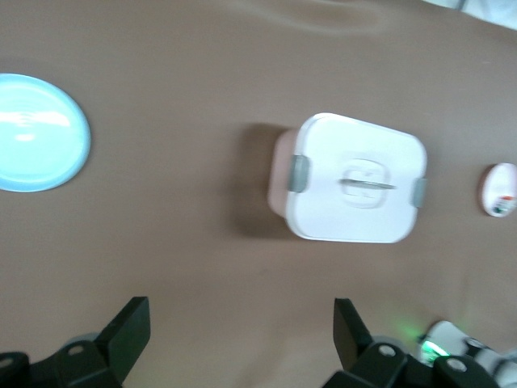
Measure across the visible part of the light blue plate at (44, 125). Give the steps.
Actual size ≈ 17.6 cm
Opposite edges: (45, 82), (45, 189)
Size in pixels = 189 - 82 = 107 px
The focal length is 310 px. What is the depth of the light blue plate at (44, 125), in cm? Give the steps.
Distance = focal length · actual size / size in pixels = 310 · 17.6 / 107 = 51.0 cm
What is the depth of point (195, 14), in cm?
59.5
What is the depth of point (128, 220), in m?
0.60
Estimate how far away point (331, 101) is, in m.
0.75
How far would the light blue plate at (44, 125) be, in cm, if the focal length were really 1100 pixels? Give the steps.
Distance = focal length · actual size / size in pixels = 1100 · 17.6 / 107 = 180.9 cm
